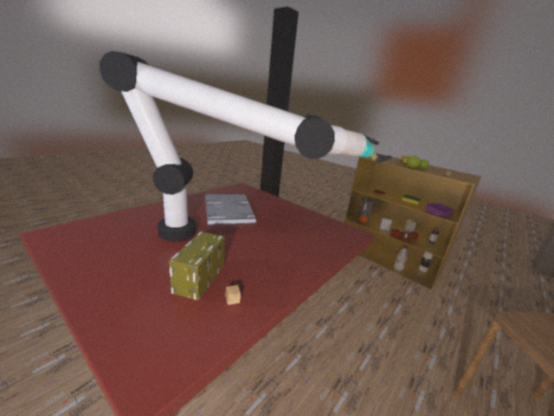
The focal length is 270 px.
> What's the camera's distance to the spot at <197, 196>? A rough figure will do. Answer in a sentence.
The spot at <197, 196> sits about 104 cm away.
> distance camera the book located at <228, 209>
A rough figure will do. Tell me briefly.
About 92 cm.
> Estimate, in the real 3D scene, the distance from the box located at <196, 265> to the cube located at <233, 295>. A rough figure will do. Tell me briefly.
approx 9 cm
